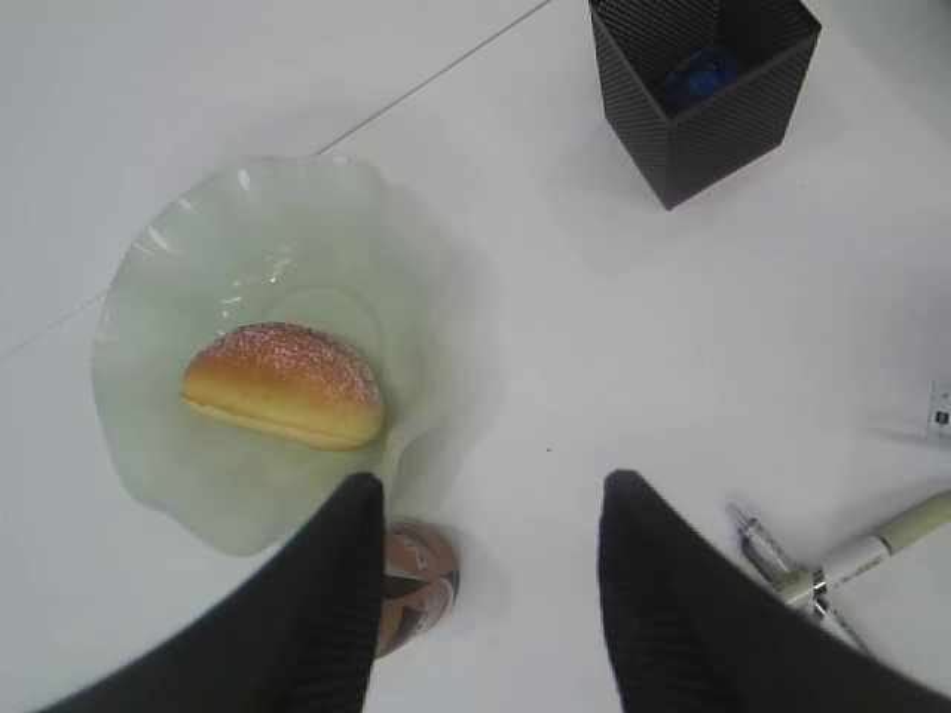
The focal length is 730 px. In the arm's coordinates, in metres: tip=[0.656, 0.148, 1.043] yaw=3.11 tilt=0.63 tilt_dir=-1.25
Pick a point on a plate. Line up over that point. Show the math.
Plate: pixel (403, 269)
Going straight down, the gripper lands at: (613, 506)
Gap right in the picture ~ -0.112 m
Gap up in the picture ~ 0.132 m
Picture right, in the arm's axes = (cos(yaw), sin(yaw)) = (cos(3.11), sin(3.11)) = (-1.000, 0.032)
Picture up, in the arm's axes = (-sin(yaw), cos(yaw)) = (-0.032, -1.000)
Move = gap right * picture right + gap up * picture up = -0.112 * (-1.000, 0.032) + 0.132 * (-0.032, -1.000) = (0.108, -0.136) m
New position = tip + move = (0.656, 0.148) + (0.108, -0.136) = (0.764, 0.012) m
Length of the move = sqrt(0.108**2 + (-0.136)**2) = 0.174 m
Lined up to begin with (within 0.02 m)? 0.174 >= 0.02, so no
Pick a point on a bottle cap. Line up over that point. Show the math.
Bottle cap: pixel (415, 581)
Going straight down, the gripper lands at: (613, 506)
Gap right in the picture ~ -0.083 m
Gap up in the picture ~ -0.033 m
Picture right, in the arm's axes = (cos(yaw), sin(yaw)) = (cos(3.11), sin(3.11)) = (-1.000, 0.032)
Picture up, in the arm's axes = (-sin(yaw), cos(yaw)) = (-0.032, -1.000)
Move = gap right * picture right + gap up * picture up = -0.083 * (-1.000, 0.032) + (-0.033) * (-0.032, -1.000) = (0.084, 0.030) m
New position = tip + move = (0.656, 0.148) + (0.084, 0.030) = (0.740, 0.178) m
Length of the move = sqrt(0.084**2 + 0.030**2) = 0.089 m
Lined up to begin with (within 0.02 m)? 0.089 >= 0.02, so no
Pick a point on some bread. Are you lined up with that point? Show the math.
Bread: pixel (281, 386)
Going straight down, the gripper lands at: (613, 506)
Gap right in the picture ~ -0.161 m
Gap up in the picture ~ 0.059 m
Picture right, in the arm's axes = (cos(yaw), sin(yaw)) = (cos(3.11), sin(3.11)) = (-1.000, 0.032)
Picture up, in the arm's axes = (-sin(yaw), cos(yaw)) = (-0.032, -1.000)
Move = gap right * picture right + gap up * picture up = -0.161 * (-1.000, 0.032) + 0.059 * (-0.032, -1.000) = (0.159, -0.064) m
New position = tip + move = (0.656, 0.148) + (0.159, -0.064) = (0.815, 0.084) m
Length of the move = sqrt(0.159**2 + (-0.064)**2) = 0.171 m
Lined up (within 0.02 m)? 0.171 >= 0.02, so no
